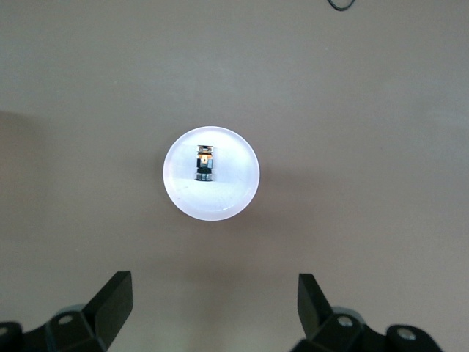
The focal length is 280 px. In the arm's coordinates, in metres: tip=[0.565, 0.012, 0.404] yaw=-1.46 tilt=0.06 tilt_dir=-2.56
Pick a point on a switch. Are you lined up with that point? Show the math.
Switch: pixel (205, 163)
Going straight down, the gripper lands at: (223, 173)
Error right in the picture ≈ -0.033 m
Error up in the picture ≈ 0.024 m
Picture right, in the arm's axes = (cos(yaw), sin(yaw)) = (cos(-1.46), sin(-1.46)) = (0.111, -0.994)
Picture up, in the arm's axes = (-sin(yaw), cos(yaw)) = (0.994, 0.111)
Move = error right · picture right + error up · picture up = -0.033 · (0.111, -0.994) + 0.024 · (0.994, 0.111) = (0.020, 0.035) m
Goal = tip + move = (0.565, 0.012) + (0.020, 0.035) = (0.585, 0.047) m
Length of the move = √(0.020² + 0.035²) = 0.040 m
Lined up (within 0.02 m)? 0.040 ≥ 0.02, so no
